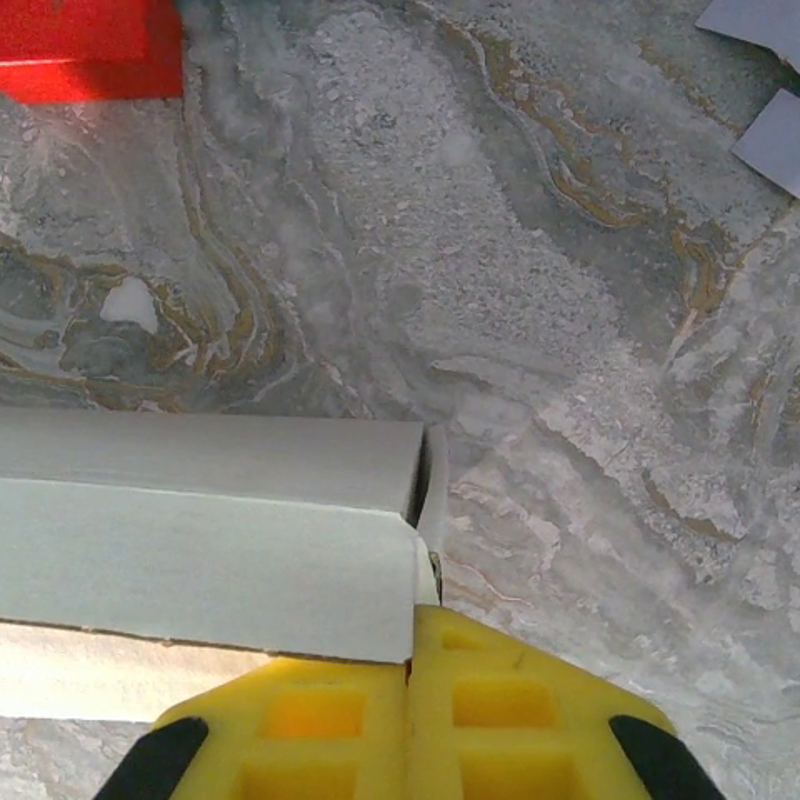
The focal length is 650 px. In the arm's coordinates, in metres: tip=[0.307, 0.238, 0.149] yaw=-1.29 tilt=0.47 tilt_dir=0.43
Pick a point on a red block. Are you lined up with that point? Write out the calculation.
Red block: at (44, 50)
Spot straight below the gripper: (434, 511)
Error right in the image ≈ -0.117 m
Error up in the image ≈ 0.149 m
Image right, in the arm's axes = (cos(yaw), sin(yaw)) = (cos(-1.29), sin(-1.29)) = (0.277, -0.961)
Image up, in the arm's axes = (-sin(yaw), cos(yaw)) = (0.961, 0.277)
Move = error right · image right + error up · image up = -0.117 · (0.277, -0.961) + 0.149 · (0.961, 0.277) = (0.111, 0.154) m
Goal = tip + move = (0.307, 0.238) + (0.111, 0.154) = (0.418, 0.392) m
Length of the move = √(0.111² + 0.154²) = 0.190 m
Lined up (within 0.02 m)? 0.190 ≥ 0.02, so no
